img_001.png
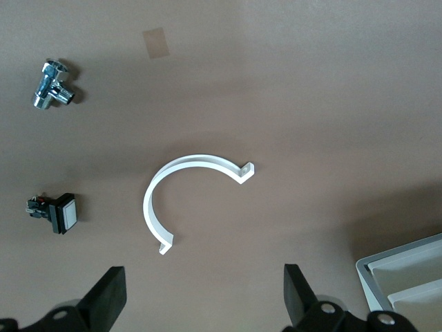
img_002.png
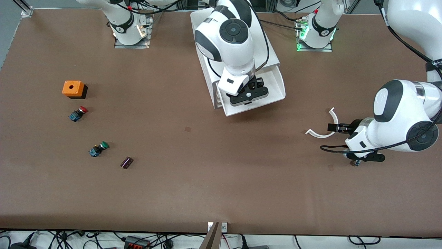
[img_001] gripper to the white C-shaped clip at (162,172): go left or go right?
Left
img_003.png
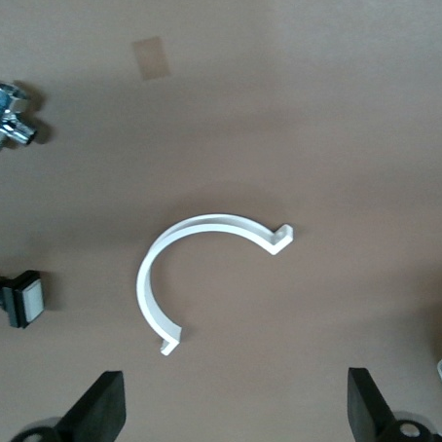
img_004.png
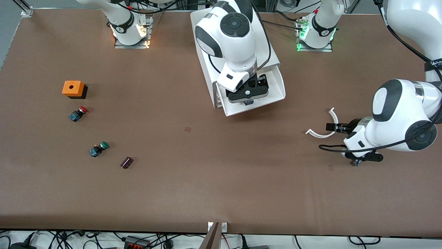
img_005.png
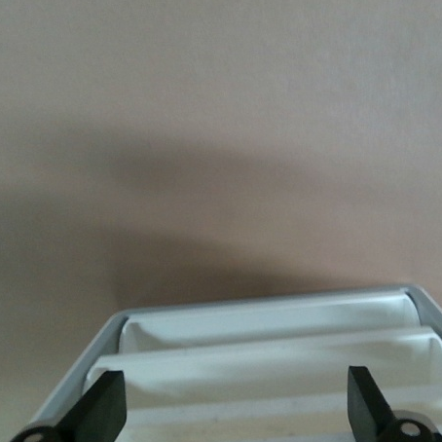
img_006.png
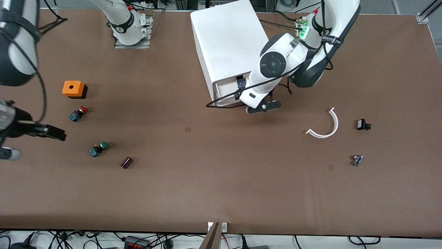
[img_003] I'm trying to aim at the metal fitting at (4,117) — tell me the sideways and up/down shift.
Left by 0.197 metres / up by 0.144 metres
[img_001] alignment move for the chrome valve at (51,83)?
Left by 0.184 metres / up by 0.147 metres
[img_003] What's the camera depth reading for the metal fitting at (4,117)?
0.301 metres
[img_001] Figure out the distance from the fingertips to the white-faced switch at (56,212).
0.293 metres
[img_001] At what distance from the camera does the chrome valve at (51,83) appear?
0.301 metres
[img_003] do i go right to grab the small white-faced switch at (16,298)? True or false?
False
